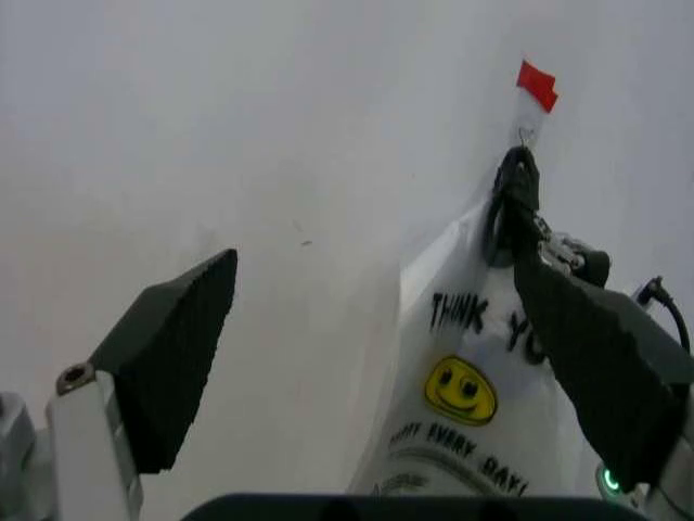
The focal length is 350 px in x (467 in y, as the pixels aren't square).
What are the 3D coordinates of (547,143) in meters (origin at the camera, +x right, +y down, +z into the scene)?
(0.280, -0.122, 0.482)

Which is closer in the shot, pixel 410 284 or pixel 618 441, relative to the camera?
pixel 618 441

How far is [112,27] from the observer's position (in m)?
0.393

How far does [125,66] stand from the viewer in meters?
0.400

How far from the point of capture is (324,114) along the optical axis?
43.8cm

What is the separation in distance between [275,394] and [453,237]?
0.917ft

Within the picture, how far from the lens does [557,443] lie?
435 mm

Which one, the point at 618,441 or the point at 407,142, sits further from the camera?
the point at 407,142

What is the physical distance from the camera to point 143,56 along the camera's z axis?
40.1 cm

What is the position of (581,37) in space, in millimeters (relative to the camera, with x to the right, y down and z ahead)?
(319, -226, 468)

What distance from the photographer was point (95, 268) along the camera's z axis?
1.400ft

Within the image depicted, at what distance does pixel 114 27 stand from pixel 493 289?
1.715 ft

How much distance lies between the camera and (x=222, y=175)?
0.432 m

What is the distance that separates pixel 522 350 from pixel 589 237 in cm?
18.0

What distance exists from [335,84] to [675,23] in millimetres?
476

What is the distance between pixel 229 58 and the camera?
1.357ft

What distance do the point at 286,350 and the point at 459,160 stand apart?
29.9cm

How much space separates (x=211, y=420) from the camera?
47.0cm

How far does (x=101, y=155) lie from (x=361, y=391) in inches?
15.53

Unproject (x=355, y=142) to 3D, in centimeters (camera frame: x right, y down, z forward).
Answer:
(1.4, -11.4, 44.7)
